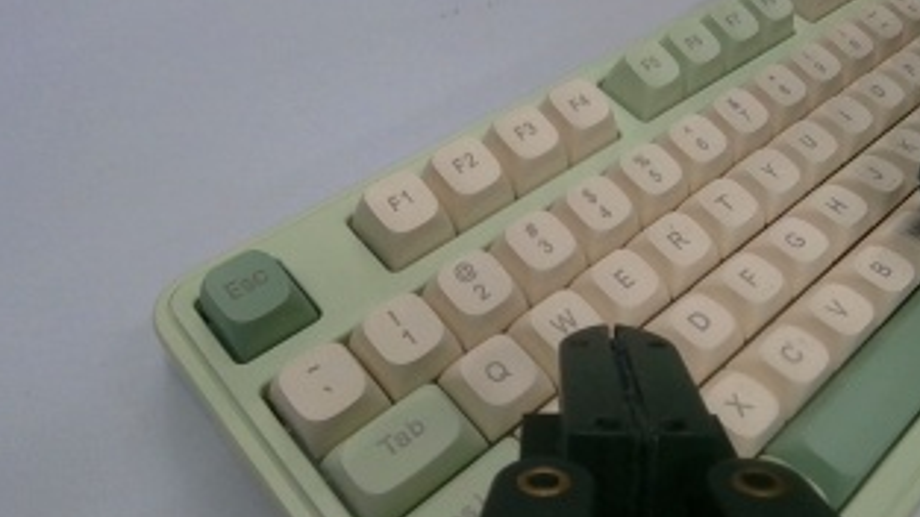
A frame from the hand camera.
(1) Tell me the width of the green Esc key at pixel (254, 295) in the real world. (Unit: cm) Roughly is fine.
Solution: 2 cm
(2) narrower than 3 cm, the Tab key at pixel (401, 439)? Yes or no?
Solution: Yes
